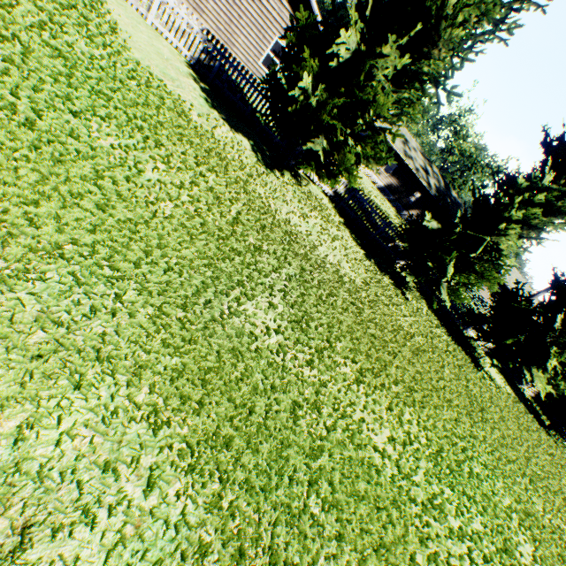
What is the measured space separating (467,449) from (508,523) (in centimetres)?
160

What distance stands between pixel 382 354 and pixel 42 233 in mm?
7153

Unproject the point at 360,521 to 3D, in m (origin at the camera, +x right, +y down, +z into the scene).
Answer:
(1.03, 3.16, 3.76)

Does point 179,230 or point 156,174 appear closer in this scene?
point 179,230

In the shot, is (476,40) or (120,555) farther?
(476,40)

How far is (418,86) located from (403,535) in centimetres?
1075

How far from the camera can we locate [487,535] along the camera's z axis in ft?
19.0

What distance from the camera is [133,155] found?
495cm

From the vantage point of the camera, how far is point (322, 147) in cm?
898

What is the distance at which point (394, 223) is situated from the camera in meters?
26.9

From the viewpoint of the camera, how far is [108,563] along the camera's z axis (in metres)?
1.98

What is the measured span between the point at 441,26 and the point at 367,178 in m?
28.5

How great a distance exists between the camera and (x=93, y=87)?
521 centimetres

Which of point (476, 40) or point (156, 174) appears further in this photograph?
point (476, 40)

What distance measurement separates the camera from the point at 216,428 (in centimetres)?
311

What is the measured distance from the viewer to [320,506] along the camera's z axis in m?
3.51

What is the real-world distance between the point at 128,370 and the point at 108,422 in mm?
491

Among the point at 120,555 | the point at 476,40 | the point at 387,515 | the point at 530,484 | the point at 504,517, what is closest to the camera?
the point at 120,555

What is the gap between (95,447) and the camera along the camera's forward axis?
90.1 inches

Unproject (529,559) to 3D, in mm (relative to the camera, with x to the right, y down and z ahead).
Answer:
(5684, 6378, 6531)

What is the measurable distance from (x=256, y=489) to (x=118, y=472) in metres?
1.44

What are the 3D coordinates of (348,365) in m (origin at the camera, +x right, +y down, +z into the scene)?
(1.35, 1.72, 5.89)

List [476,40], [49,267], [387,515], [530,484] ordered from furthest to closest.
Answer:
1. [530,484]
2. [476,40]
3. [387,515]
4. [49,267]
